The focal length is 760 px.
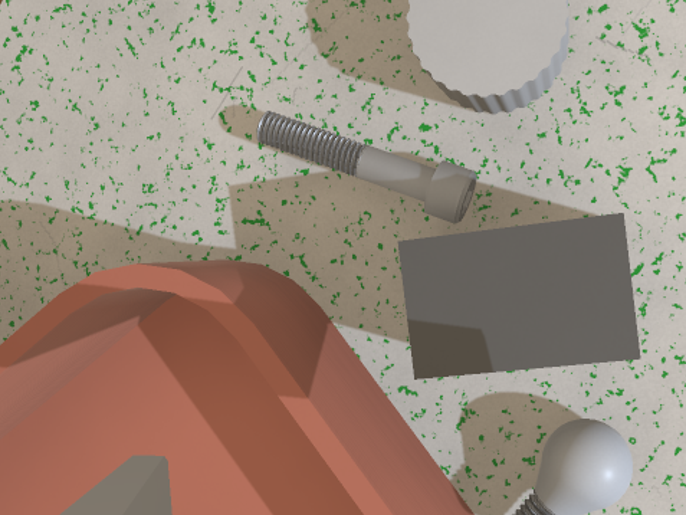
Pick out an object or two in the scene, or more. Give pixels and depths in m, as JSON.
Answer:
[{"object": "bulb", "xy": [573, 479], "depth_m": 0.187}, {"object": "cap", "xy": [491, 22], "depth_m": 0.188}, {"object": "block", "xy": [519, 298], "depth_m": 0.170}, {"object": "bolt", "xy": [374, 166], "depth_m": 0.211}]

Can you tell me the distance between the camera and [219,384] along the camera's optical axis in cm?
23.6

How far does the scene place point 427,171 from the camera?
0.683ft

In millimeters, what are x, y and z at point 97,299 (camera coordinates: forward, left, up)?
(197, 60, -11)

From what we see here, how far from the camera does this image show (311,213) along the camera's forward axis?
9.06 inches

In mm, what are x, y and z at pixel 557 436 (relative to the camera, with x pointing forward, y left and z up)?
(195, -56, -47)

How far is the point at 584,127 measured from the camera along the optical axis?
0.207 m

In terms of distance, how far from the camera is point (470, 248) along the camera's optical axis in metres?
0.173

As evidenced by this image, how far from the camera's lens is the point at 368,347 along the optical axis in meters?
0.226

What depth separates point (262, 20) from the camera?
0.766 feet

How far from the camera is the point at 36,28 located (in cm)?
25.5
